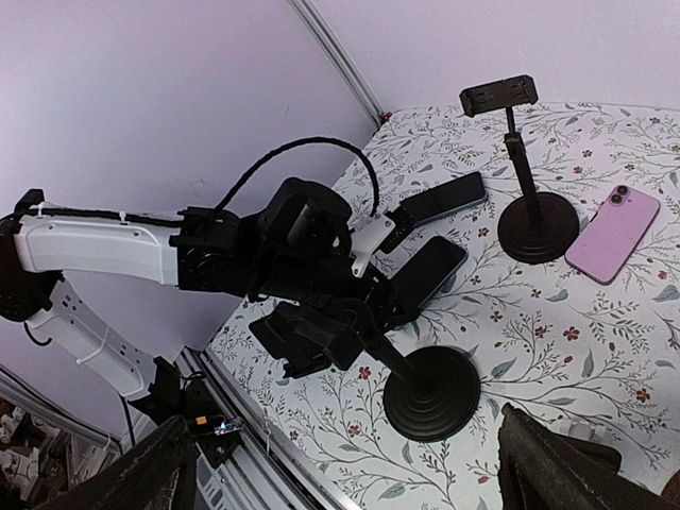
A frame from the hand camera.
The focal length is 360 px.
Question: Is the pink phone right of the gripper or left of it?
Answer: Going by the photo, right.

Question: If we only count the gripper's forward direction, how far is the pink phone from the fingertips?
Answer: Around 26.3 centimeters to go.

